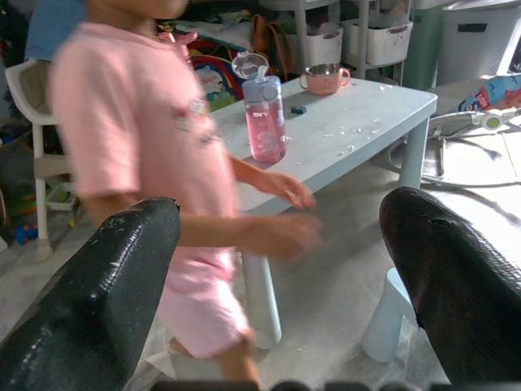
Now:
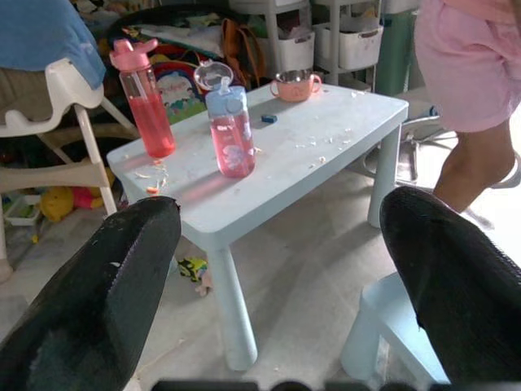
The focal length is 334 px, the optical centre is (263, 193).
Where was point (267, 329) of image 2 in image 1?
[292, 312]
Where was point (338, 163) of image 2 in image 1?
[366, 152]
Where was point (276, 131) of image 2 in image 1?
[305, 121]
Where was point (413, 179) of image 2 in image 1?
[439, 175]
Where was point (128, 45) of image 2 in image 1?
[170, 36]
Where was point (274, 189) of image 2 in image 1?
[305, 174]
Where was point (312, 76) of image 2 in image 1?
[341, 69]
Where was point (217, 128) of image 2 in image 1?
[253, 114]
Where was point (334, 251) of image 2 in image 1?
[357, 242]
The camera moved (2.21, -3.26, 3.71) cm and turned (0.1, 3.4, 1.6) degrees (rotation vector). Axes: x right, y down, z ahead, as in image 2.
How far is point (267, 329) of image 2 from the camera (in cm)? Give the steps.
Same point in image 1: (292, 312)
Lens distortion: small
With the camera's turn undone = (292, 312) rotated by (-0.1, -3.4, -1.6) degrees = (275, 312)
Shift in y = 312 - 329 = -17 px
Pixels from centre = 312 - 193 = 119 px
Depth = (focal length × move down - pixels from centre × move ahead) / shift = (334 × (-3.26) - 119 × 3.71) / (-17) = (-1088.84 - 441.49) / (-17) = -1530.33 / (-17) = 90.0 cm
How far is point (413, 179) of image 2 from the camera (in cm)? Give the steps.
Same point in image 1: (439, 175)
Lens distortion: small
With the camera's turn undone = (439, 175) rotated by (-0.1, -3.4, -1.6) degrees = (414, 172)
Shift in y = 172 - 179 = -7 px, too small to triangulate
Estimated depth ≈ 133.5 cm
